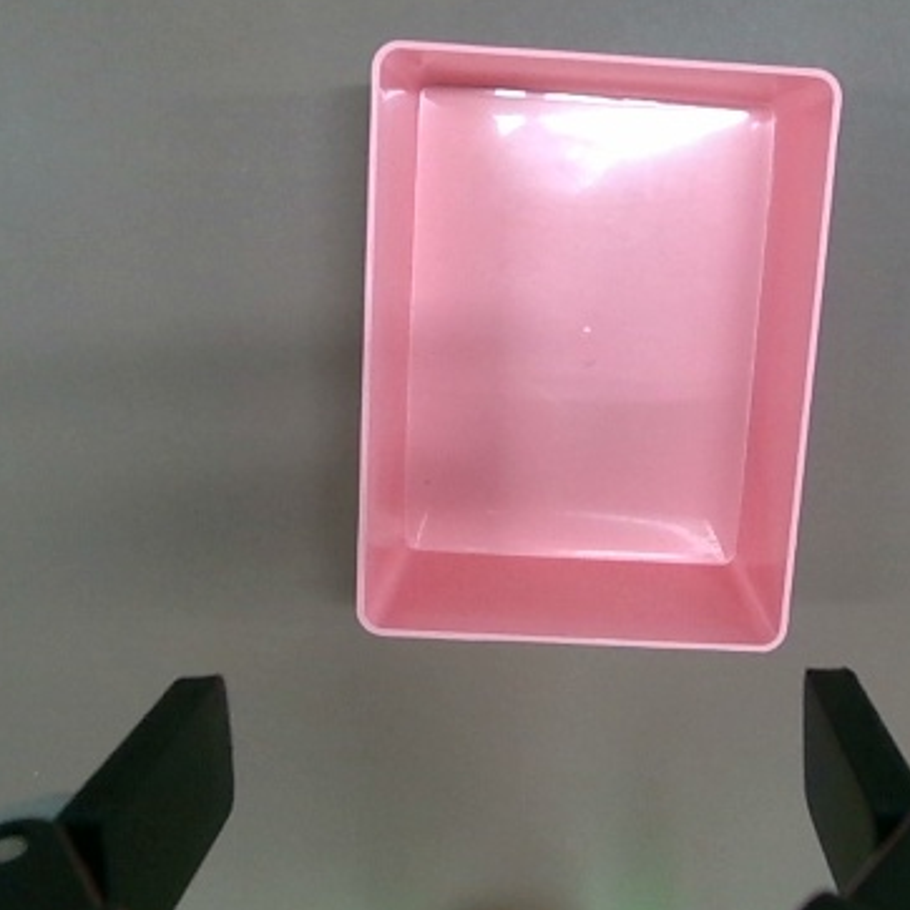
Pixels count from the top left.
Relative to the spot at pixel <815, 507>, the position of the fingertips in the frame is lower.
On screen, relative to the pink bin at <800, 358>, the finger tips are lower.
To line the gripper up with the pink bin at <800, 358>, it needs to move 13 centimeters right.
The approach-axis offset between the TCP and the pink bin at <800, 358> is 37 centimeters.
